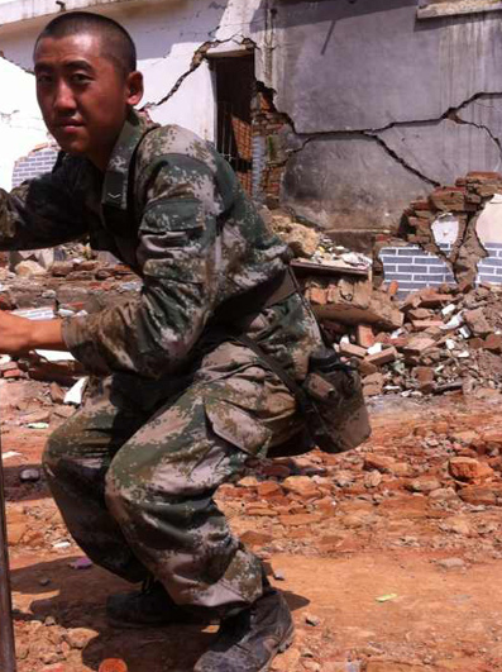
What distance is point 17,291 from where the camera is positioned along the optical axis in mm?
7724

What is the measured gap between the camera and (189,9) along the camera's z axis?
35.5 ft

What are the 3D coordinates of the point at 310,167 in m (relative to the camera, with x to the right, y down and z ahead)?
(0.76, -2.13, 10.08)

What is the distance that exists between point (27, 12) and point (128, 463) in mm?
11709

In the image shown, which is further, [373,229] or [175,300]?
[373,229]

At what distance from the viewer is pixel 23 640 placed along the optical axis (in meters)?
2.33

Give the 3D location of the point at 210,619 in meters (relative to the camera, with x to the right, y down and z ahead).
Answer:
(-0.12, 0.81, 2.23)

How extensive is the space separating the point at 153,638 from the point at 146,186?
1326 mm

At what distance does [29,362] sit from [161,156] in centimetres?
508

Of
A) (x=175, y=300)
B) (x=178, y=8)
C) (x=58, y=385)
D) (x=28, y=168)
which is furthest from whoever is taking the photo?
(x=28, y=168)

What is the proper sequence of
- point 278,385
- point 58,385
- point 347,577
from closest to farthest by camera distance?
point 278,385
point 347,577
point 58,385

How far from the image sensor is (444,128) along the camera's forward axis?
9.30 m

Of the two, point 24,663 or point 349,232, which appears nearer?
point 24,663

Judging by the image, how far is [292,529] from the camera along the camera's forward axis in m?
3.60

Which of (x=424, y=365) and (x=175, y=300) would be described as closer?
(x=175, y=300)

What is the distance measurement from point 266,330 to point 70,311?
541 cm

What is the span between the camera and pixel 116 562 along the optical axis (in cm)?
237

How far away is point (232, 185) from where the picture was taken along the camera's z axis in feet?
7.06

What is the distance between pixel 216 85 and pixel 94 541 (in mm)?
9680

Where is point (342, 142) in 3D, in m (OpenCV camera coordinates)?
(1.13, -2.40, 9.85)

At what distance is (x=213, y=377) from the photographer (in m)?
2.15

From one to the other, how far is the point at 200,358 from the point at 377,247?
6.99 m

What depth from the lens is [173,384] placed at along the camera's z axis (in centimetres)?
225
